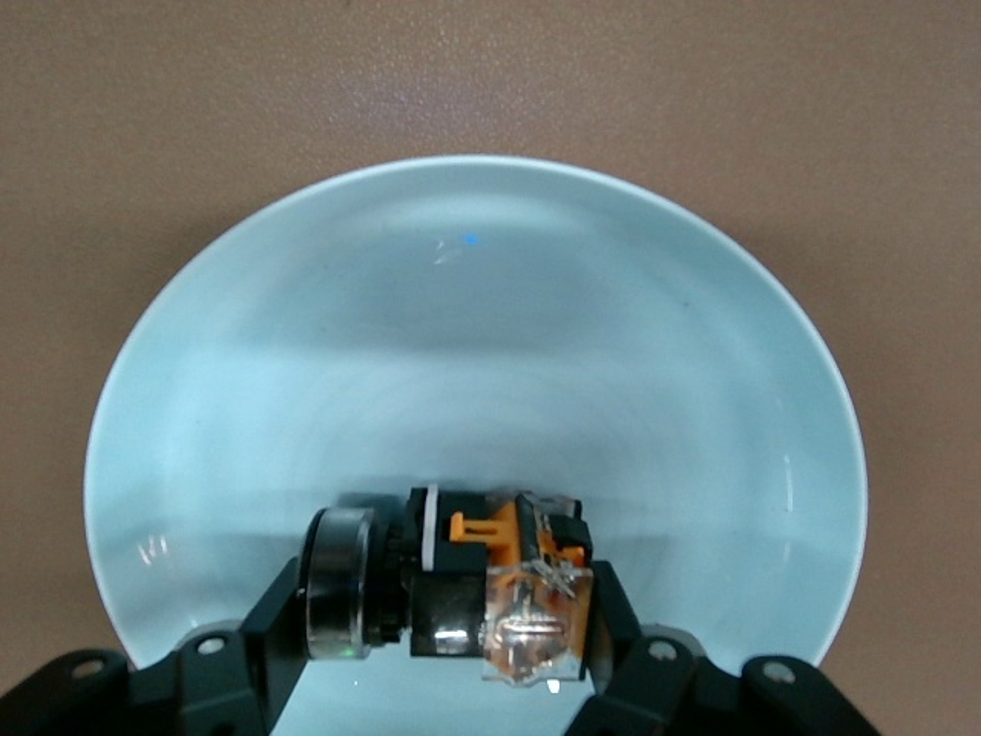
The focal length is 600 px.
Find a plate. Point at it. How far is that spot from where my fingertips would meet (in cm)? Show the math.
Where the fingertips would meet: pixel (455, 586), depth ≈ 16.4 cm
Plate: pixel (471, 322), depth ≈ 14.2 cm
Forward = object depth − fingertip depth = 14.2 − 16.4 = -2.2 cm
Right of the fingertips ≈ 0.5 cm
Down from the fingertips ≈ -7.1 cm
Straight-line distance = √(forward² + right² + down²) = √((-2.2)² + 0.5² + (-7.1)²) = 7.4 cm
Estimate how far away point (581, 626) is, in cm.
13.2
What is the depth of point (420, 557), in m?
0.133
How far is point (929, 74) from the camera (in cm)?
12.9
